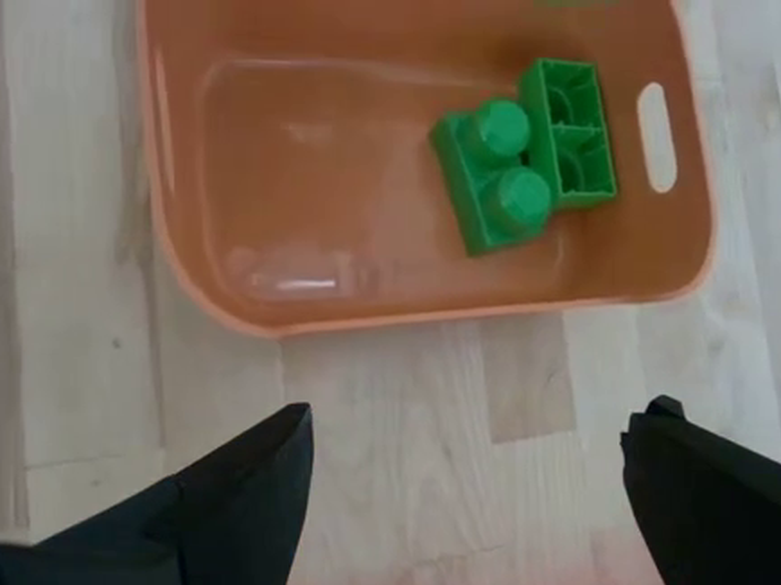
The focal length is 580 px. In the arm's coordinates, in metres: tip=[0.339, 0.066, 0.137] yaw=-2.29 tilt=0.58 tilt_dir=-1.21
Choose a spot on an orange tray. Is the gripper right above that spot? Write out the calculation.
Orange tray: at (302, 88)
Where the gripper would land: (329, 416)
Gap right in the image: about -0.017 m
Gap up in the image: about 0.142 m
Image right, in the arm's axes = (cos(yaw), sin(yaw)) = (cos(-2.29), sin(-2.29)) = (-0.659, -0.752)
Image up, in the arm's axes = (-sin(yaw), cos(yaw)) = (0.752, -0.659)
Move = gap right * image right + gap up * image up = -0.017 * (-0.659, -0.752) + 0.142 * (0.752, -0.659) = (0.118, -0.081) m
Goal = tip + move = (0.339, 0.066) + (0.118, -0.081) = (0.457, -0.015) m
Length of the move = sqrt(0.118^2 + (-0.081)^2) = 0.143 m
Lined up (within 0.02 m)? 0.143 >= 0.02, so no
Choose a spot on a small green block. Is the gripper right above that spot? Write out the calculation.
Small green block: at (501, 194)
Where the gripper would land: (329, 416)
Gap right in the image: about 0.064 m
Gap up in the image: about 0.092 m
Image right, in the arm's axes = (cos(yaw), sin(yaw)) = (cos(-2.29), sin(-2.29)) = (-0.659, -0.752)
Image up, in the arm's axes = (-sin(yaw), cos(yaw)) = (0.752, -0.659)
Move = gap right * image right + gap up * image up = 0.064 * (-0.659, -0.752) + 0.092 * (0.752, -0.659) = (0.027, -0.109) m
Goal = tip + move = (0.339, 0.066) + (0.027, -0.109) = (0.366, -0.043) m
Length of the move = sqrt(0.027^2 + (-0.109)^2) = 0.112 m
Lined up (within 0.02 m)? 0.112 >= 0.02, so no
